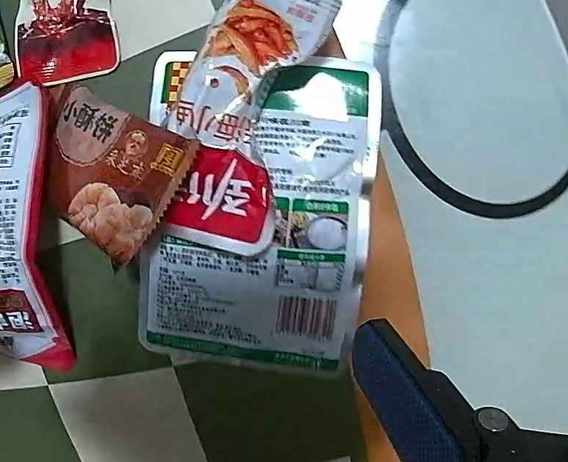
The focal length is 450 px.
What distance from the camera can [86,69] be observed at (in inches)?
7.23

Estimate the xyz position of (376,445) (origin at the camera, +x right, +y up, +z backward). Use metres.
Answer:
(0.052, -0.107, -0.207)

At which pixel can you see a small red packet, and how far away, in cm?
(222, 200), 17.3 cm

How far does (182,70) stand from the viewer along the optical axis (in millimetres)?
184

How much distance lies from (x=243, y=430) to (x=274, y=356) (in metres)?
0.04

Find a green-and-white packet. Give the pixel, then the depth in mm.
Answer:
[268,259], 188 mm

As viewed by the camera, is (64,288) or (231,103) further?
(64,288)

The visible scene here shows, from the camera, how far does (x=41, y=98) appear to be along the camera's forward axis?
0.583ft

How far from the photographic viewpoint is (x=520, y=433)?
0.08 metres

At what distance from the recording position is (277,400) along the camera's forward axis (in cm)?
20.5

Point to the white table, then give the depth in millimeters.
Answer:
[485, 268], 198 millimeters

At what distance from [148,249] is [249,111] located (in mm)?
75

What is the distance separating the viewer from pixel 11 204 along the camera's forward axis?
0.17 m

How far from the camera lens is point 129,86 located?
187mm

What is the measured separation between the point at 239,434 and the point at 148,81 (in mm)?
175

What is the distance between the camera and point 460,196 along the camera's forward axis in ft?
0.63

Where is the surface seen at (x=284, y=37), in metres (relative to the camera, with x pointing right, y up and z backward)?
(0.003, 0.073, -0.162)

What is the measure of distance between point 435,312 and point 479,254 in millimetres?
33

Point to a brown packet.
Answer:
[113, 172]

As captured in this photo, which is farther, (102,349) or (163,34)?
(102,349)

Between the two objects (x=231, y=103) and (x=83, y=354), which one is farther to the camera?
(x=83, y=354)
